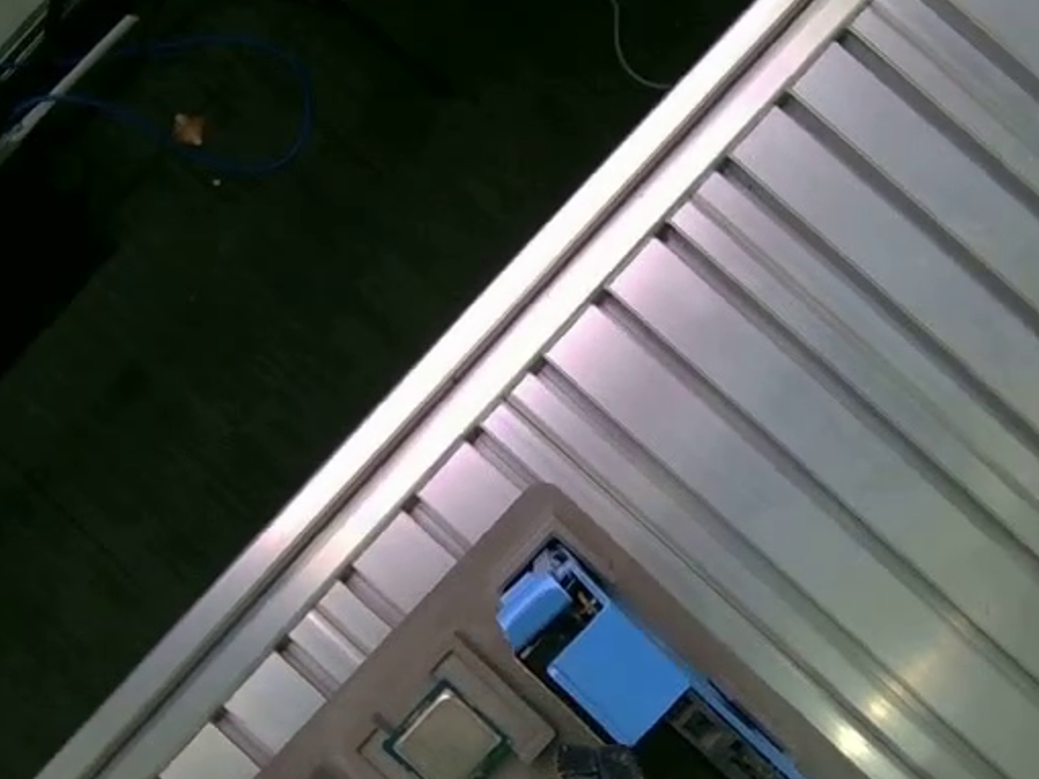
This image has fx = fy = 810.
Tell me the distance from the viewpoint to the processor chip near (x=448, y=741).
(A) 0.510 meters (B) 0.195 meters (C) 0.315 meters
C
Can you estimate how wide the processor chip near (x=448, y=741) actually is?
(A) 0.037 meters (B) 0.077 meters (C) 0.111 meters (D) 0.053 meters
A
